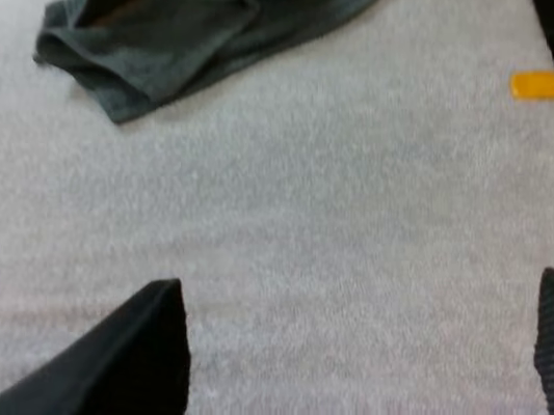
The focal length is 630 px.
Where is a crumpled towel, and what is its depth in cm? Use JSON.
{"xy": [192, 1], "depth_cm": 53.9}
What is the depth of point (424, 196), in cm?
40.8
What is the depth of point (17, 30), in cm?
57.6
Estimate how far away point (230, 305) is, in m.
0.381
